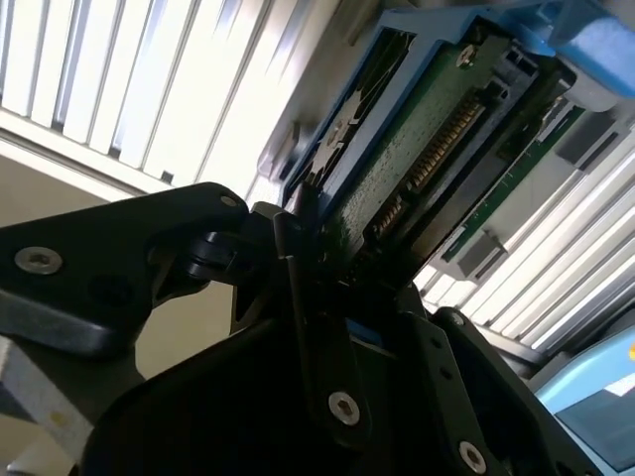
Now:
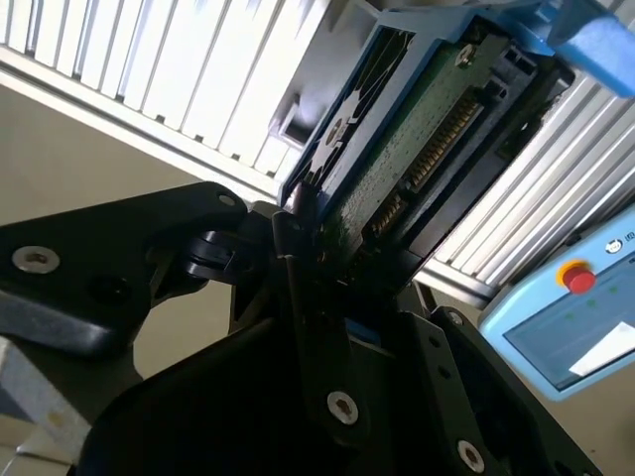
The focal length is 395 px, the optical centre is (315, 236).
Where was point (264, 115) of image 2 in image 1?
[252, 148]
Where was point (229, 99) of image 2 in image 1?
[205, 128]
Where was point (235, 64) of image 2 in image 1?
[211, 83]
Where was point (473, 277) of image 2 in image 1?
[517, 341]
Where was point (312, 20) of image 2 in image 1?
[315, 21]
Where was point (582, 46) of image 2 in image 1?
moved
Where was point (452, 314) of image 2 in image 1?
on the gripper
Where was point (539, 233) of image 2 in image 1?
[605, 292]
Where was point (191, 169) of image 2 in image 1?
hidden
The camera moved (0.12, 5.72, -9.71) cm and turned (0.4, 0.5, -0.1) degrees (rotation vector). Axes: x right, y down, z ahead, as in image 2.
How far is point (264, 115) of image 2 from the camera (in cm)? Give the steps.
Same point in image 1: (252, 148)
Lens distortion: small
Corrected for the turn = (252, 148) rotated by (-0.4, -0.5, 0.1) degrees = (249, 151)
Disparity in y = 151 − 115 = 36 px
Pixels from centre = 151 − 236 = -85 px
Depth = (focal length × move down − pixels from centre × move ahead) / disparity = (395 × 5.72 − (-85) × (-9.71)) / 36 = (2259.4 − 825.35) / 36 = 1434.05 / 36 = 39.8 cm
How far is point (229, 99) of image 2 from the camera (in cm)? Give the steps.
Same point in image 1: (205, 128)
Lens distortion: small
Corrected for the turn = (205, 128) rotated by (-0.4, -0.5, 0.1) degrees = (202, 131)
Disparity in y = 131 − 99 = 32 px
Pixels from centre = 131 − 236 = -105 px
Depth = (focal length × move down − pixels from centre × move ahead) / disparity = (395 × 5.72 − (-105) × (-9.71)) / 32 = (2259.4 − 1019.55) / 32 = 1239.85 / 32 = 38.7 cm
